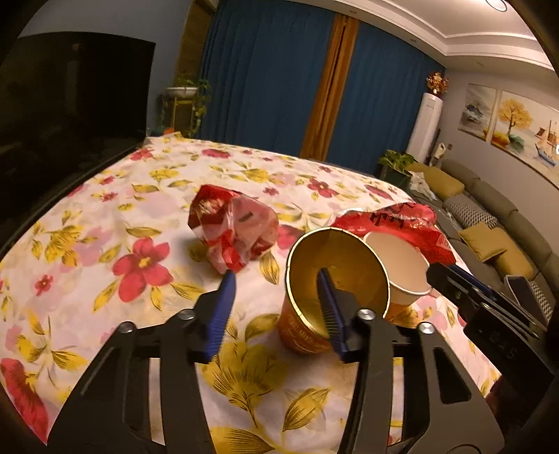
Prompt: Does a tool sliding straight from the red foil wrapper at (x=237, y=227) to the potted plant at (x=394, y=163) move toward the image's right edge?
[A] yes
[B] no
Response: [A] yes

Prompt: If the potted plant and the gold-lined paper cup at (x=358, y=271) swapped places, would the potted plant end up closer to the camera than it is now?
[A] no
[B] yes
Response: [B] yes

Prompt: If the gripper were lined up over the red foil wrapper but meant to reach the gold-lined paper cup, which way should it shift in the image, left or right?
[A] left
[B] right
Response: [B] right

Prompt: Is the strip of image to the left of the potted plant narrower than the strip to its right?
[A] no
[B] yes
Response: [A] no

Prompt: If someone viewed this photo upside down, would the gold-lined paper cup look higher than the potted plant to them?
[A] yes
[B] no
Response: [A] yes

